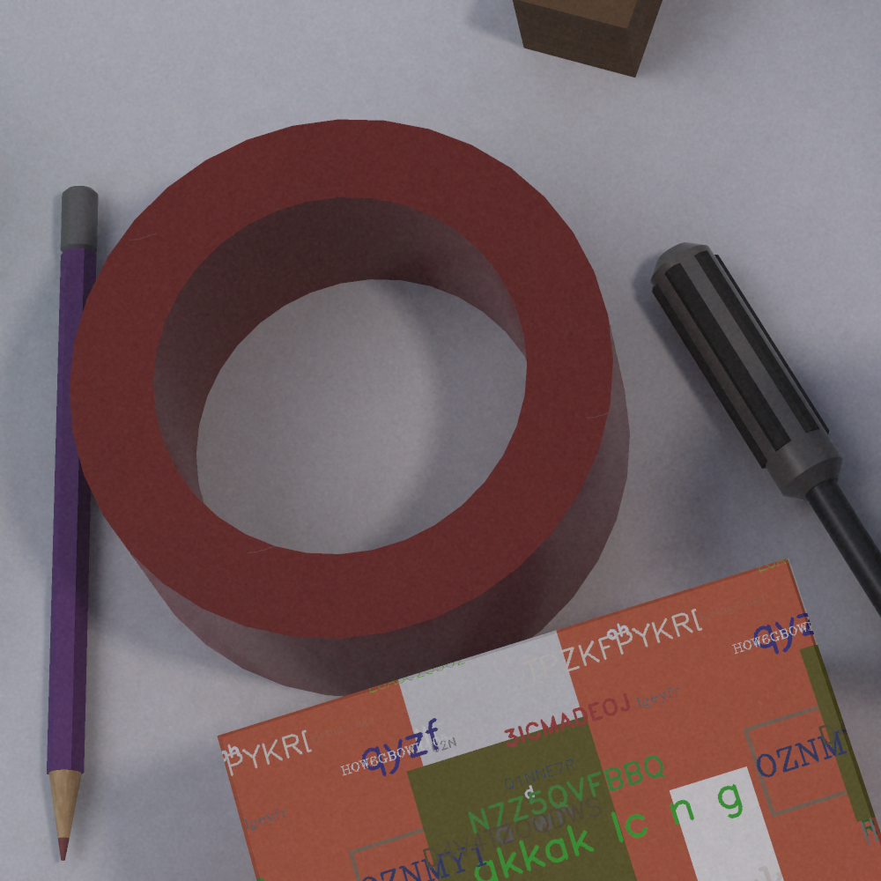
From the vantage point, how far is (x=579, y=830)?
674mm

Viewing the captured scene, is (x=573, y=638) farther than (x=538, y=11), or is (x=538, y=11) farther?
(x=538, y=11)

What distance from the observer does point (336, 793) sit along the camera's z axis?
68.1 centimetres

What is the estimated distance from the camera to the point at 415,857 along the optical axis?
67.6cm

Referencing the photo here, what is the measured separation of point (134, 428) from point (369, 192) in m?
0.068

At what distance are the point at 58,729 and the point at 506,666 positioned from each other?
0.121m

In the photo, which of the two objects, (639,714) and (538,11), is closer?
(639,714)

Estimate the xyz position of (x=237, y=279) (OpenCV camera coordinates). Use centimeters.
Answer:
(-4.3, -3.4, 76.7)

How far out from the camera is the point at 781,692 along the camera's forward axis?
67.7cm

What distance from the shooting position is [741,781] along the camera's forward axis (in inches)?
26.49

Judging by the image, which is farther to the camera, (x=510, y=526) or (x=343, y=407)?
(x=343, y=407)

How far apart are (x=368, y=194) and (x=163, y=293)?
0.153 feet

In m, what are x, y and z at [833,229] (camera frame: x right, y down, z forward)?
(0.084, -0.045, 0.784)

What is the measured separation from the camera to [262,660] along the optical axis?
0.749 m

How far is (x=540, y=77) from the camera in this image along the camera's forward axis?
2.634 feet

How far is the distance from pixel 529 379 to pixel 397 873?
4.35 inches

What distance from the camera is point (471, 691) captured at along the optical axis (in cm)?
68.4
